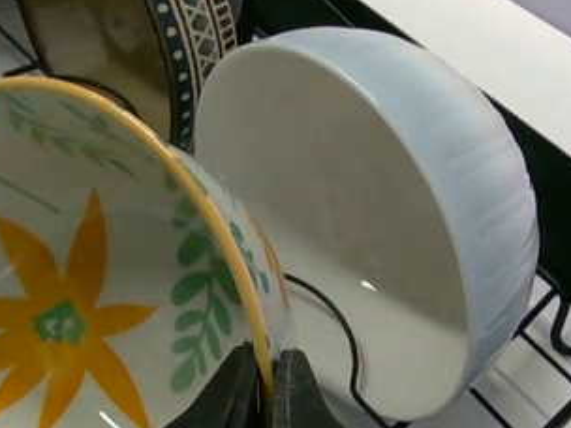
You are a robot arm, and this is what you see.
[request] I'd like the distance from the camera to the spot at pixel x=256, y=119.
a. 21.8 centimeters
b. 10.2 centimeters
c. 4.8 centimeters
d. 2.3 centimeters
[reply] a
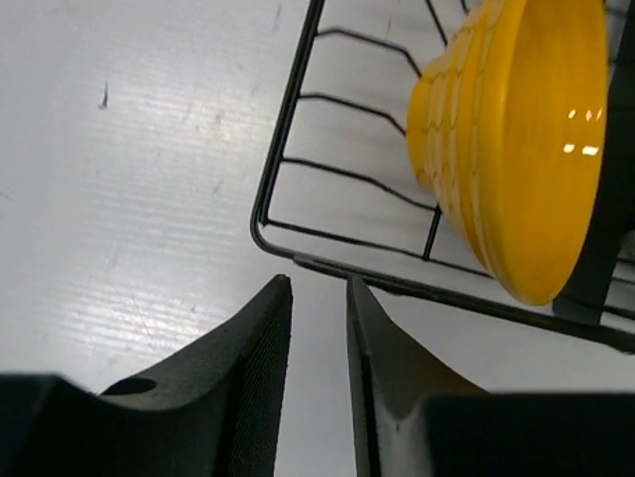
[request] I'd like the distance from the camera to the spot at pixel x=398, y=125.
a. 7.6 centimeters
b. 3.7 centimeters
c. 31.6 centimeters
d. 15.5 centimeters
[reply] c
